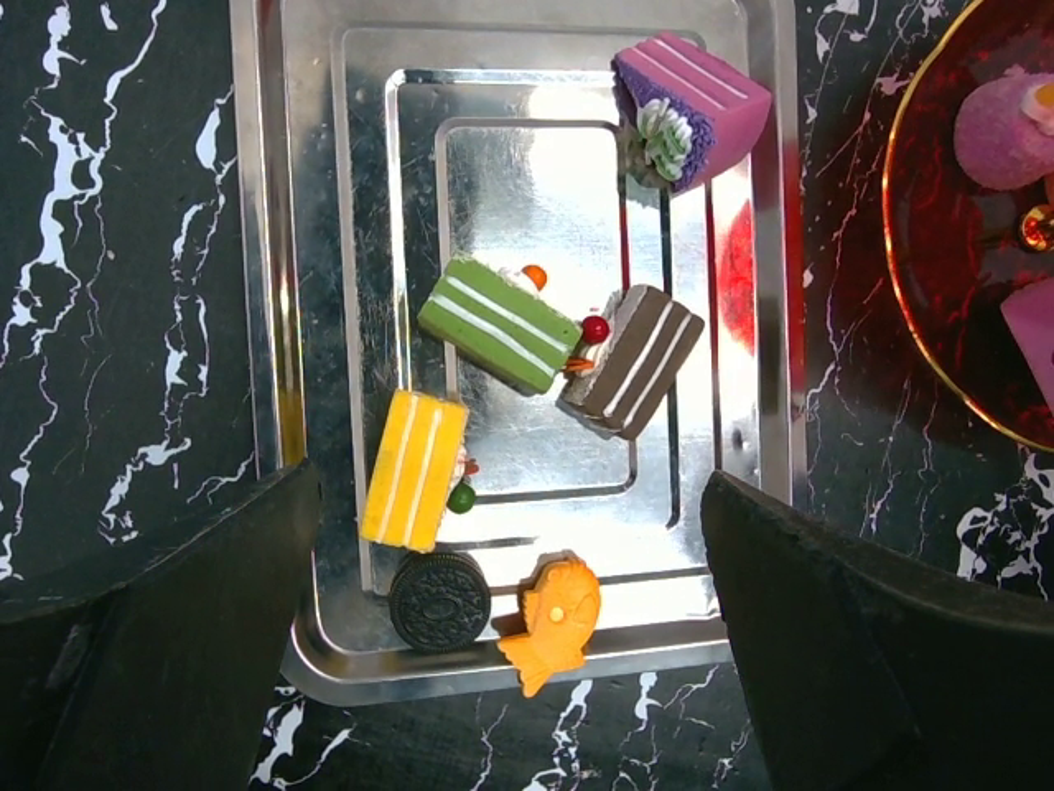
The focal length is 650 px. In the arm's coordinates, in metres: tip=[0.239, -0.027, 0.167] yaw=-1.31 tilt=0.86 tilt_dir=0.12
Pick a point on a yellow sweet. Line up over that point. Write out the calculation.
Yellow sweet: at (422, 437)
Spot straight below the gripper: (463, 440)
Error right in the picture ≈ -0.017 m
Error up in the picture ≈ 0.001 m
Picture right, in the arm's axes = (cos(yaw), sin(yaw)) = (cos(-1.31), sin(-1.31)) = (0.258, -0.966)
Picture up, in the arm's axes = (-sin(yaw), cos(yaw)) = (0.966, 0.258)
Move = error right × picture right + error up × picture up = -0.017 × (0.258, -0.966) + 0.001 × (0.966, 0.258) = (-0.003, 0.017) m
Target = tip + move = (0.239, -0.027) + (-0.003, 0.017) = (0.236, -0.010) m
Length of the move = √((-0.003)² + 0.017²) = 0.017 m
Already lined up (within 0.02 m)? 0.017 < 0.02, so yes
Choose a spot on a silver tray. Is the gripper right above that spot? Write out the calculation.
Silver tray: at (445, 131)
Spot straight below the gripper: (463, 440)
Error right in the picture ≈ -0.007 m
Error up in the picture ≈ 0.140 m
Picture right, in the arm's axes = (cos(yaw), sin(yaw)) = (cos(-1.31), sin(-1.31)) = (0.258, -0.966)
Picture up, in the arm's axes = (-sin(yaw), cos(yaw)) = (0.966, 0.258)
Move = error right × picture right + error up × picture up = -0.007 × (0.258, -0.966) + 0.140 × (0.966, 0.258) = (0.133, 0.043) m
Target = tip + move = (0.239, -0.027) + (0.133, 0.043) = (0.372, 0.016) m
Length of the move = √(0.133² + 0.043²) = 0.140 m
Lined up (within 0.02 m)? 0.140 ≥ 0.02, so no
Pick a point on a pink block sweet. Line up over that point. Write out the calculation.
Pink block sweet: at (712, 107)
Spot straight below the gripper: (463, 440)
Error right in the picture ≈ 0.097 m
Error up in the picture ≈ 0.136 m
Picture right, in the arm's axes = (cos(yaw), sin(yaw)) = (cos(-1.31), sin(-1.31)) = (0.258, -0.966)
Picture up, in the arm's axes = (-sin(yaw), cos(yaw)) = (0.966, 0.258)
Move = error right × picture right + error up × picture up = 0.097 × (0.258, -0.966) + 0.136 × (0.966, 0.258) = (0.156, -0.059) m
Target = tip + move = (0.239, -0.027) + (0.156, -0.059) = (0.395, -0.086) m
Length of the move = √(0.156² + (-0.059)²) = 0.167 m
Already lined up (within 0.02 m)? 0.167 ≥ 0.02, so no
